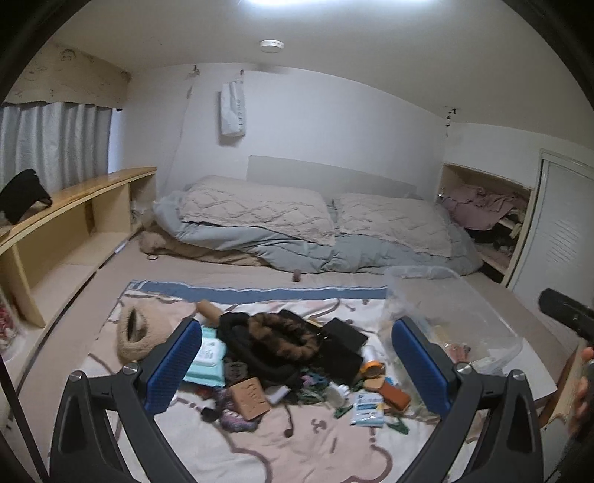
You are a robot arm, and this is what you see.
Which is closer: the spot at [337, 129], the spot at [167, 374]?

spot at [167, 374]

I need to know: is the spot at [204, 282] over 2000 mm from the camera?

No

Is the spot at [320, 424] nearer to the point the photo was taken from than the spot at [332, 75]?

Yes

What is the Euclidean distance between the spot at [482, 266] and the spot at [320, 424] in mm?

1390

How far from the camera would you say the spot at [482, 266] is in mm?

1083

